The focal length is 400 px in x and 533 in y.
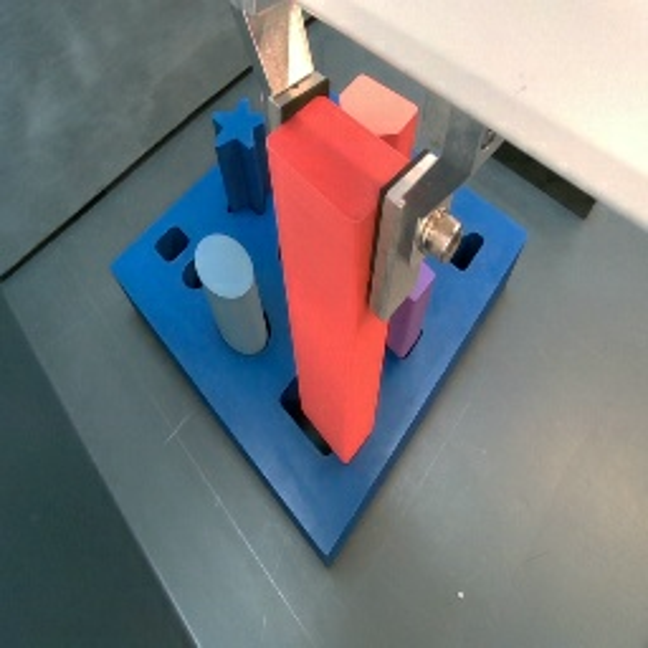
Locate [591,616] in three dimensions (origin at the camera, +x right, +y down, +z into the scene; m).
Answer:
(0.169, 0.134, 0.242)

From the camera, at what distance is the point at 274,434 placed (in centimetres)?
24.6

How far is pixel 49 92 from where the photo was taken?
14.69 inches

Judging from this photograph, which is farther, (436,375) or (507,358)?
(507,358)

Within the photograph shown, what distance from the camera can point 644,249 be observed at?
0.347 meters

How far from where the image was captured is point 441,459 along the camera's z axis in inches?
11.19

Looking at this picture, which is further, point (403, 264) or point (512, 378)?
point (512, 378)

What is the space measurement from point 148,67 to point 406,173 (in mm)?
398

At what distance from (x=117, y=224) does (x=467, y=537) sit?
372mm

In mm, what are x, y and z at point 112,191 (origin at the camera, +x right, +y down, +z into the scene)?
(-212, -106, 410)

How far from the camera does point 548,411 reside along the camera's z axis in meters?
0.294

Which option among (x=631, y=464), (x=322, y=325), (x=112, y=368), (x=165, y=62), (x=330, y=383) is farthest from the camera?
(x=165, y=62)

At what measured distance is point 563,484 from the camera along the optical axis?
0.273m

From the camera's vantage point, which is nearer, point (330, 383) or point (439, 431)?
point (330, 383)

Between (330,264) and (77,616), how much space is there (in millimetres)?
186

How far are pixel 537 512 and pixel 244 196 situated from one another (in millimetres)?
273

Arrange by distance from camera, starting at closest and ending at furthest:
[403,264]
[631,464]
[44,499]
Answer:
[403,264], [44,499], [631,464]

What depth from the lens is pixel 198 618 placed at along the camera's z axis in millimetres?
252

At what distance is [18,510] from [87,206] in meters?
0.264

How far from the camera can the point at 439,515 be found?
0.883ft

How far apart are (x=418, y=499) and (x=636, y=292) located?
0.234 meters

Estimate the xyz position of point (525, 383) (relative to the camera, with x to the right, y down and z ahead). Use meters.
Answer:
(0.161, 0.033, 0.304)

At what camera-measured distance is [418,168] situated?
4.61 inches
